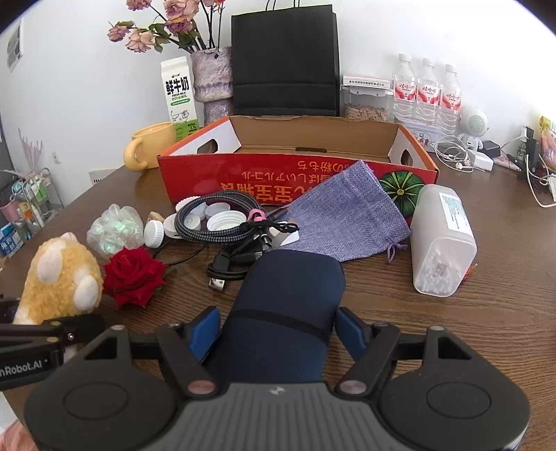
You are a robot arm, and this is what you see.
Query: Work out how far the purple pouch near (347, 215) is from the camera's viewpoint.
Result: 25.2 cm.
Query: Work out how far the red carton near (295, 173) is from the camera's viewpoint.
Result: 26.0 cm.
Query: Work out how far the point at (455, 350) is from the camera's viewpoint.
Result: 6.8 cm.
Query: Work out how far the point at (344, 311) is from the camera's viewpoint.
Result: 12.7 cm.
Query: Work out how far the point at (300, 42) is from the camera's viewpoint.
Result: 43.1 cm.
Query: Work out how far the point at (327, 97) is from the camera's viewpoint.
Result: 50.0 cm.
